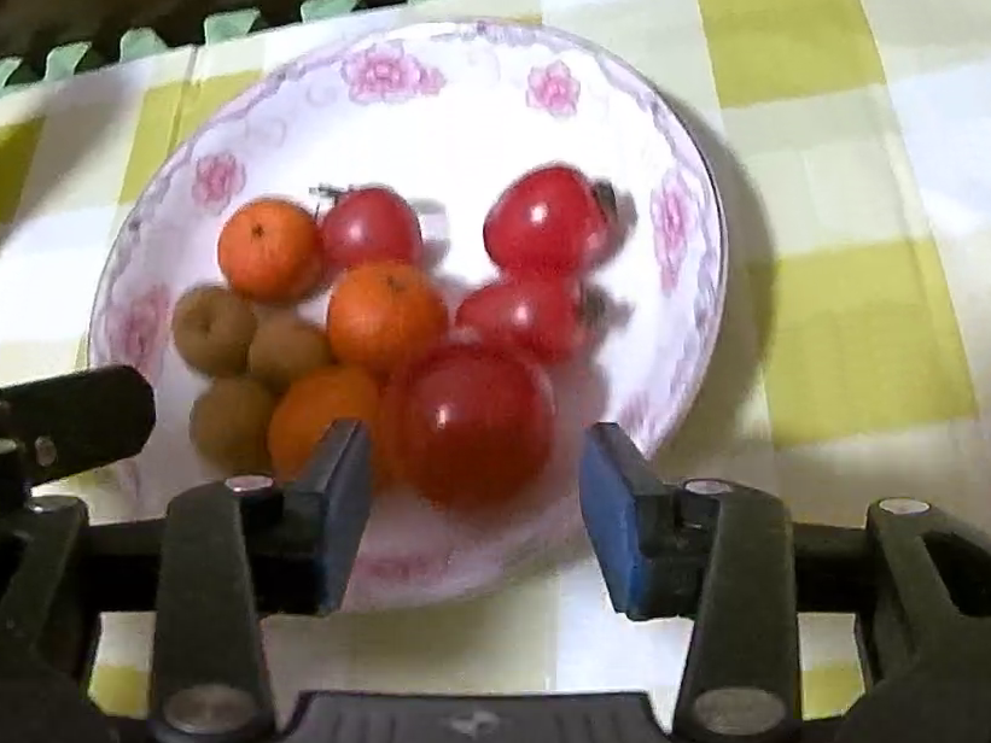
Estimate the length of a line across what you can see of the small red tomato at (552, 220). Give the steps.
Actual span ≈ 3.5 cm
Edges: (485, 220), (617, 220)
Span in pixels = 617 − 485 = 132 px
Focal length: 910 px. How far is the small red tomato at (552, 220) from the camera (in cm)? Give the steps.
Distance from the camera = focal length × actual span ÷ span in pixels = 910 × 3.5 ÷ 132 = 24.1 cm
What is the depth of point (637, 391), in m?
0.212
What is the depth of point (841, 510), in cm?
20.0
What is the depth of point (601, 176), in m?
0.260
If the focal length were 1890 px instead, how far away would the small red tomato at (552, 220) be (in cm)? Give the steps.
Distance from the camera = focal length × actual span ÷ span in pixels = 1890 × 3.5 ÷ 132 = 50.1 cm
